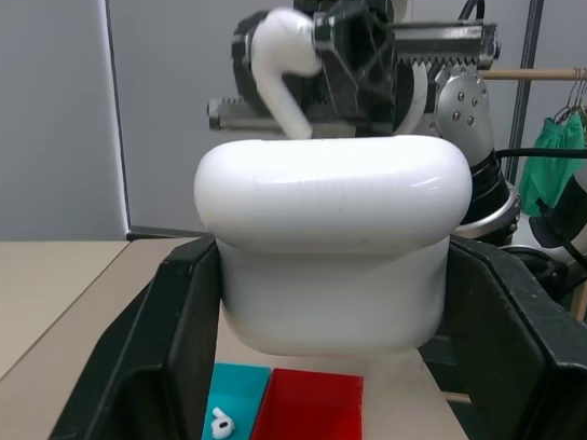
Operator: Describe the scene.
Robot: A black gripper holds a glossy white, rounded case above a light-coloured table. Below it are a teal compartment with a white earbud in it and a red compartment beside it. Behind are a robot arm, grey panels and some green fabric on hangers.
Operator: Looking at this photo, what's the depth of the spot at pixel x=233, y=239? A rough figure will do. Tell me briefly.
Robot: Roughly 3 inches from the viewpoint.
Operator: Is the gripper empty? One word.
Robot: No
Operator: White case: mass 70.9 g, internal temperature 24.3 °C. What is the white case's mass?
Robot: The white case's mass is 70.9 g.
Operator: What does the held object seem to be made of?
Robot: It seems to be made of smooth, glossy plastic.
